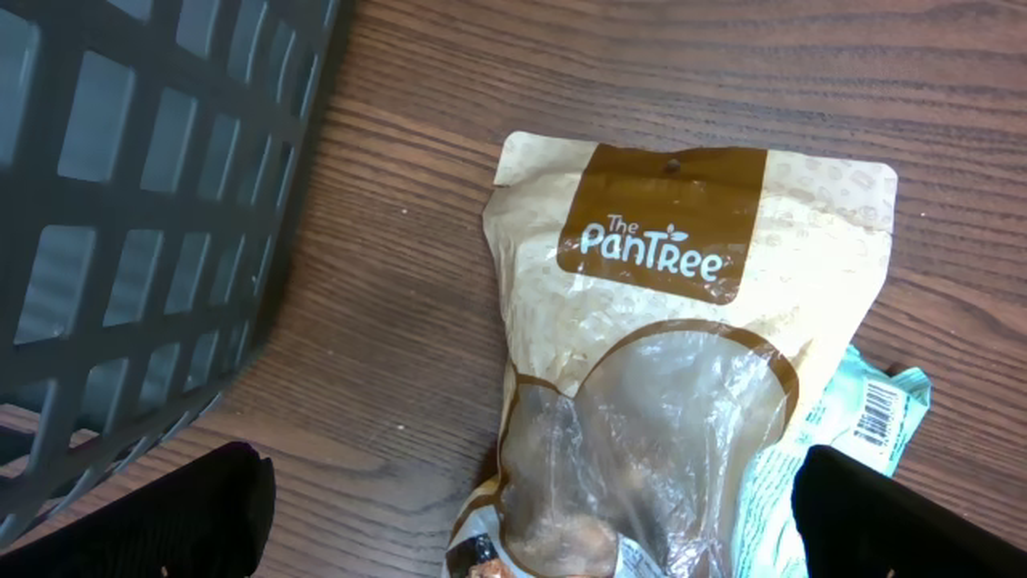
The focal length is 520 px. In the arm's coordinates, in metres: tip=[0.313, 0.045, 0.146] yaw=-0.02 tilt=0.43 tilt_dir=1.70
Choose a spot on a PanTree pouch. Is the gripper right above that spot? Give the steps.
PanTree pouch: pixel (690, 328)
Where the gripper would land: (531, 368)
Gap right in the image ≈ 0.060 m
Gap up in the image ≈ 0.017 m
Image right, in the arm's axes = (cos(yaw), sin(yaw)) = (cos(-0.02), sin(-0.02)) = (1.000, -0.020)
Image up, in the arm's axes = (-sin(yaw), cos(yaw)) = (0.020, 1.000)
Move = gap right * image right + gap up * image up = 0.060 * (1.000, -0.020) + 0.017 * (0.020, 1.000) = (0.060, 0.016) m
Target = tip + move = (0.313, 0.045) + (0.060, 0.016) = (0.373, 0.061) m
Distance to move = sqrt(0.060^2 + 0.016^2) = 0.062 m
Lined up (within 0.02 m)? 0.062 >= 0.02, so no
